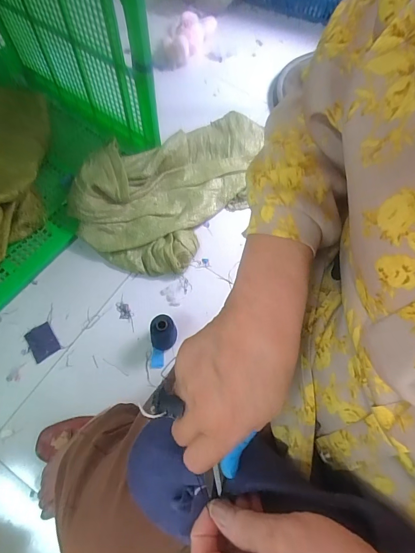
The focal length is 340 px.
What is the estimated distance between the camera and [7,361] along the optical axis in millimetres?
788

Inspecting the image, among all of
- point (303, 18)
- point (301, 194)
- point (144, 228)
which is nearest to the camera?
point (301, 194)

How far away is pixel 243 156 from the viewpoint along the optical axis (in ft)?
3.319

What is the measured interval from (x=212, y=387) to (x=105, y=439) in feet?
0.668

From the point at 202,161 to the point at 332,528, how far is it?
0.936 metres

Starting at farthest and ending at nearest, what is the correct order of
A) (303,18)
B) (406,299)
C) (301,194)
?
(303,18) → (301,194) → (406,299)

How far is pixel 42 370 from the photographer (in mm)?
781

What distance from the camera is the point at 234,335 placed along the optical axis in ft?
0.808

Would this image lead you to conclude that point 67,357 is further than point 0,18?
No

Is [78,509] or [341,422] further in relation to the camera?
[78,509]

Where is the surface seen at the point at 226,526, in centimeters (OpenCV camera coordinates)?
(1.3, 17.2, 23.7)

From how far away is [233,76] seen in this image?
3.982 feet

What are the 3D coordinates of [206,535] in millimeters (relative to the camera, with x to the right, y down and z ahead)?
(-1, 179, 238)

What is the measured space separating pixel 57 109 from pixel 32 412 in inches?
32.73

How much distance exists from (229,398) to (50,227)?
82.4cm

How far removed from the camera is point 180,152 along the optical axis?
3.184ft

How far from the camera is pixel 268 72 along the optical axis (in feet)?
4.146

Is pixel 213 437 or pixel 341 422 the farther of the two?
pixel 341 422

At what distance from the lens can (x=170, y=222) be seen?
0.901 metres

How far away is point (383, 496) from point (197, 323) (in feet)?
2.089

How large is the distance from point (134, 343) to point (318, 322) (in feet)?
1.952

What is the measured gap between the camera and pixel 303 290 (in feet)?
0.815

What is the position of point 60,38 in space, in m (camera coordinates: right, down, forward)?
(-0.365, -0.591, 0.856)
